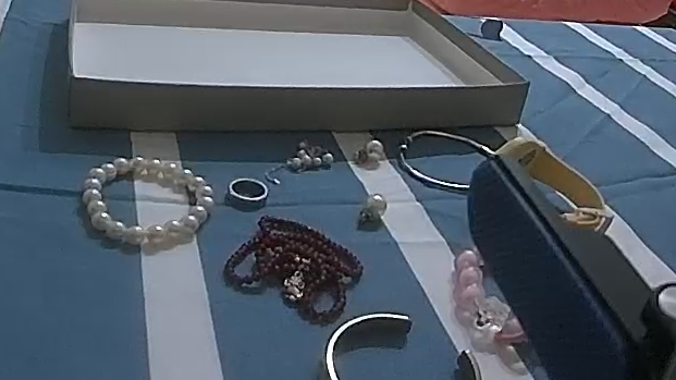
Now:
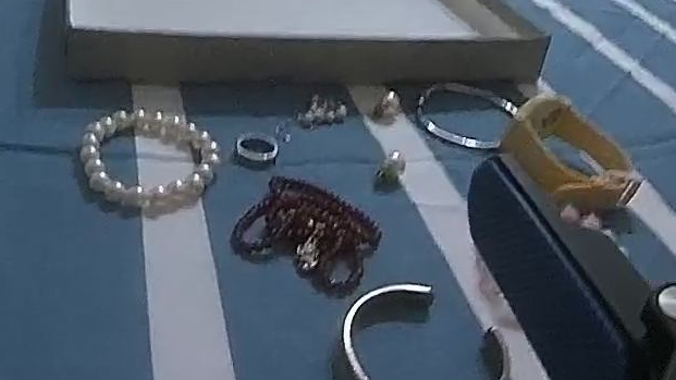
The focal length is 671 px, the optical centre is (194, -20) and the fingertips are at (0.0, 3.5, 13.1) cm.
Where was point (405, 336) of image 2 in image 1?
[384, 359]
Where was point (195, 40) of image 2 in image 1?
[191, 90]
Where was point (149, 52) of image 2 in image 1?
[147, 102]
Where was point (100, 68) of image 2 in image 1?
[101, 116]
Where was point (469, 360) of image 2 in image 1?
out of view
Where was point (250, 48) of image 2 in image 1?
[242, 98]
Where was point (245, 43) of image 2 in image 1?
[237, 93]
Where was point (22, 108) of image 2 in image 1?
[28, 152]
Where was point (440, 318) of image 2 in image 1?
[417, 343]
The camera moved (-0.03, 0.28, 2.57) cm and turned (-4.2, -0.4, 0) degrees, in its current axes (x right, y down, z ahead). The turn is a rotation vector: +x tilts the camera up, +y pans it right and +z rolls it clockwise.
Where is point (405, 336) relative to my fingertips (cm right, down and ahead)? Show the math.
In image 1: (384, 359)
Lens distortion: too large to triangulate
Estimated depth ≈ 22.0 cm
Right of the camera ≈ 8.0 cm
Down from the camera ≈ 13.6 cm
Offset = (right, down, depth) − fingertips = (8.0, 13.6, 22.0) − (0.0, 3.5, 13.1) = (8.0, 10.1, 8.9) cm
Between the fingers? no
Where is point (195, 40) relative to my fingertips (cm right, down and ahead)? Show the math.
In image 1: (191, 90)
Lens distortion: small
Without the rotation = (191, 90) rotated by (4.2, 0.4, 0) degrees = (196, 40)
Parallax in x = 196 − 195 = 1 px, too small to triangulate
Estimated depth ≈ 37.7 cm
Right of the camera = (x − centre x) × depth ÷ focal length = (195 − 194) × 37.7 ÷ 671 = 0.1 cm
Down from the camera = (y − centre y) × depth ÷ focal length = (40 − (-20)) × 37.7 ÷ 671 = 3.4 cm
Offset = (right, down, depth) − fingertips = (0.1, 3.4, 37.7) − (0.0, 3.5, 13.1) = (0.1, -0.1, 24.6) cm
Between the fingers? no
